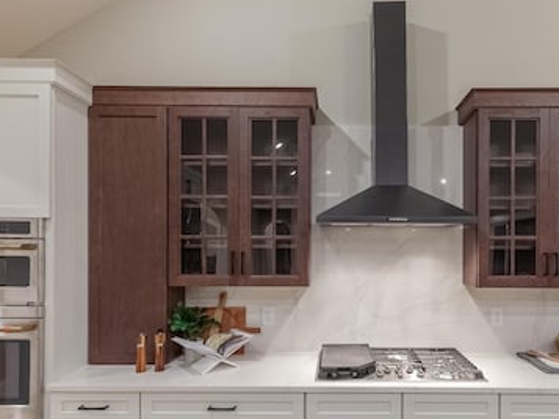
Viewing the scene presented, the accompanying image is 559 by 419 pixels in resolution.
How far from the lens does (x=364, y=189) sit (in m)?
3.14

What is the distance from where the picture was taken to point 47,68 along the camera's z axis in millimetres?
2692

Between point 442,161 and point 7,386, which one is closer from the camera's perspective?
point 7,386

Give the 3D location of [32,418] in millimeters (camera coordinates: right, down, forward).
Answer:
(-1236, 1059, 2597)

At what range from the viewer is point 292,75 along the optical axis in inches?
130

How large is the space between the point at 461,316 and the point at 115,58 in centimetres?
277

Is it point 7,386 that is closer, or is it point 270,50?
point 7,386

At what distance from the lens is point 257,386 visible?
2498 millimetres

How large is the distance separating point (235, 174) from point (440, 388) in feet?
5.26

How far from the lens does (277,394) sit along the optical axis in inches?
98.2

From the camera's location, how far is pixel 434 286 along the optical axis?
314cm

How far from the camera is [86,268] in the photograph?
2.98 meters

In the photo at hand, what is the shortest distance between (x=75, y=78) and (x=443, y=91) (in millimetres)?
2170

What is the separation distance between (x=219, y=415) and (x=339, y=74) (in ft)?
7.11

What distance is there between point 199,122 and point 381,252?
1.36m

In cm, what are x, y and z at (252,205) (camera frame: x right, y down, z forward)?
(-14, -2, 292)

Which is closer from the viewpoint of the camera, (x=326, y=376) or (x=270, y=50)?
(x=326, y=376)

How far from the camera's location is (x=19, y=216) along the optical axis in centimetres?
267

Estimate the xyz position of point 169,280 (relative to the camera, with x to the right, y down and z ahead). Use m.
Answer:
(-0.62, 0.42, 2.94)

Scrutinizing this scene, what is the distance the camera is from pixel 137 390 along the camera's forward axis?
8.37ft

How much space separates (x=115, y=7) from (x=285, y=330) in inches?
92.6
